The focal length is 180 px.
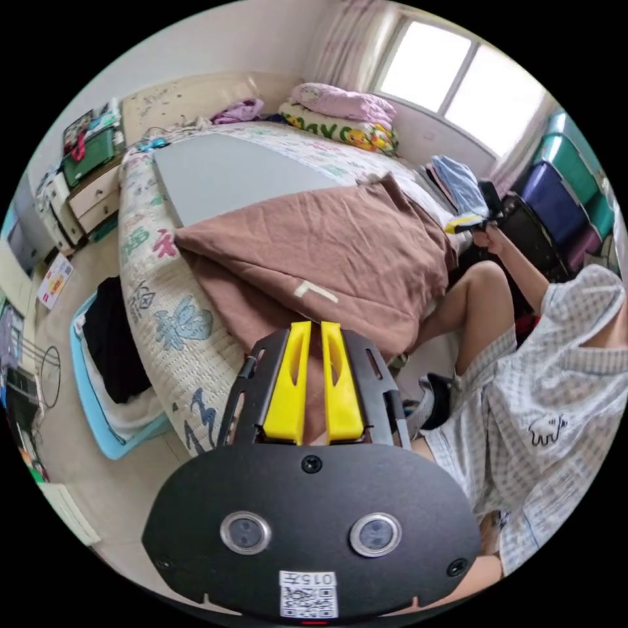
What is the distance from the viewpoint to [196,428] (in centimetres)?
18.2

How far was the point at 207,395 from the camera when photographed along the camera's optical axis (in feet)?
0.652

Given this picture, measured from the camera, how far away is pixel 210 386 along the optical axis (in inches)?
8.02

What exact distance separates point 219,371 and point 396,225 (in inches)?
19.91

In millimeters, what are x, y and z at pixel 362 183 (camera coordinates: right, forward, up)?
(157, 521, 467)

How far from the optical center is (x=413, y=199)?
20.59 inches

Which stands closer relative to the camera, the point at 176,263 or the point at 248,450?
the point at 248,450

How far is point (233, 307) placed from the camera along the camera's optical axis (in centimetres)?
24.4

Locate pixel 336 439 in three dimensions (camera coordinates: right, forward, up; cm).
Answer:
(0.8, 6.0, -4.6)

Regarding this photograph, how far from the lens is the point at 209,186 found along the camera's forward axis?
387 mm

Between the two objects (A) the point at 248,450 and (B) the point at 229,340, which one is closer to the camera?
(A) the point at 248,450

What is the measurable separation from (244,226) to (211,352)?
0.228m

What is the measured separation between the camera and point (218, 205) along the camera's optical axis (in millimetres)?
354

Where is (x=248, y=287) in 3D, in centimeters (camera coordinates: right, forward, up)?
(-10.3, 26.3, 4.7)

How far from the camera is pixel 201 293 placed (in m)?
0.256

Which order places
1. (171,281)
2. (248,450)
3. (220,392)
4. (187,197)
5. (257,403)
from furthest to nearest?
(187,197), (171,281), (220,392), (257,403), (248,450)

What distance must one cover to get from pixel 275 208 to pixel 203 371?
33.2 cm

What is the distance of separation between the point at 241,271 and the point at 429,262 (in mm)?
429

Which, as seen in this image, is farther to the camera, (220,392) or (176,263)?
(176,263)

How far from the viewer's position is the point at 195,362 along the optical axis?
0.691 feet

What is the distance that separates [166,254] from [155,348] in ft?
0.638

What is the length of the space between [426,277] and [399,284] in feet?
0.364

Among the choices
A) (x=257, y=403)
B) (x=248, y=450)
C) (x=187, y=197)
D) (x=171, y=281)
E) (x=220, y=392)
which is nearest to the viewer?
(x=248, y=450)
